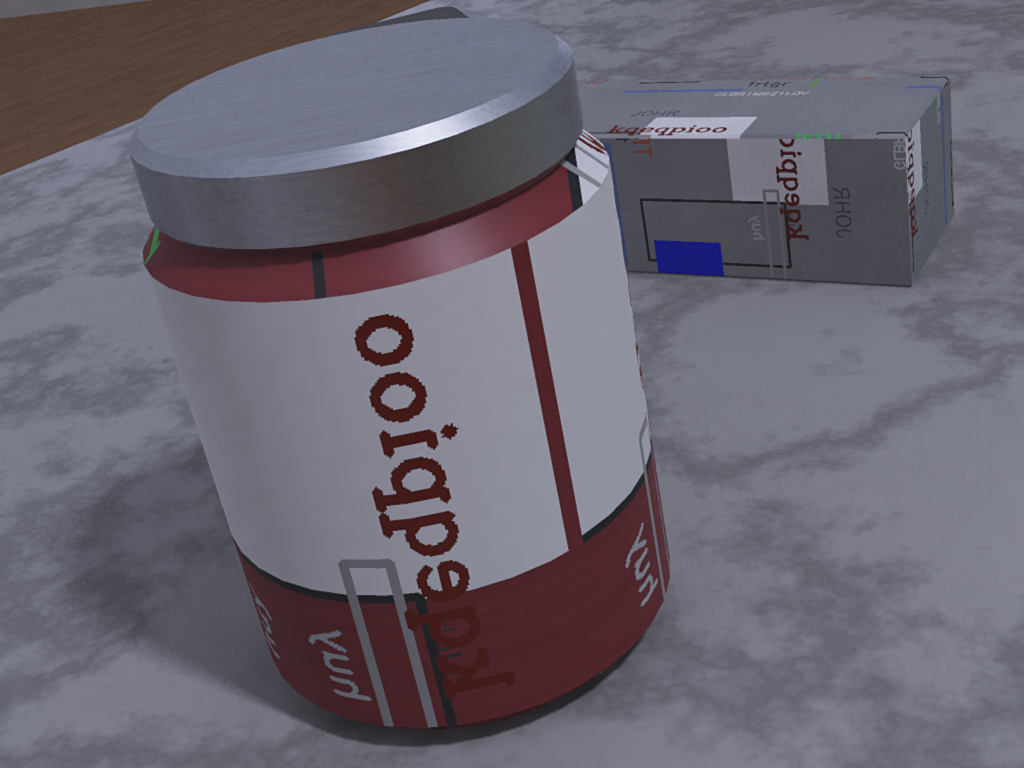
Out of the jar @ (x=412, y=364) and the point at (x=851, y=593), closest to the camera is the jar @ (x=412, y=364).
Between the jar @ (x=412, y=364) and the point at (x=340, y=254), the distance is 0.019 m.
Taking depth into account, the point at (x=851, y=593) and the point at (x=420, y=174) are 0.119 m apart.
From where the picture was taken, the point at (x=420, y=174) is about 0.197 m away.
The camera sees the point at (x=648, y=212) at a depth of 0.389 m.
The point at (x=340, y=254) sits 0.202 m from the camera.
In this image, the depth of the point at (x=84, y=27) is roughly 4.265 m.
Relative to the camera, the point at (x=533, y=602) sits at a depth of 0.230 m.
